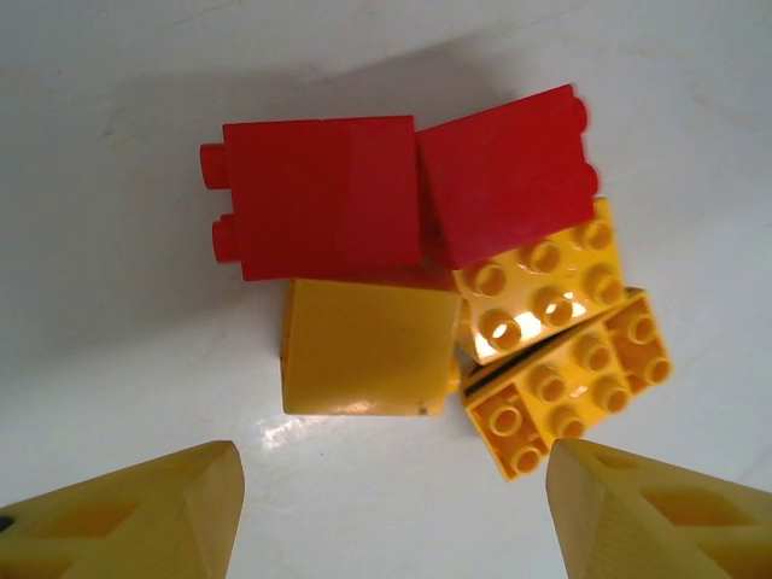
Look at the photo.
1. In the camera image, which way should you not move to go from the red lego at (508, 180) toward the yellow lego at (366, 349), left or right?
right
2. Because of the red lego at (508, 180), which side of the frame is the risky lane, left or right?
right
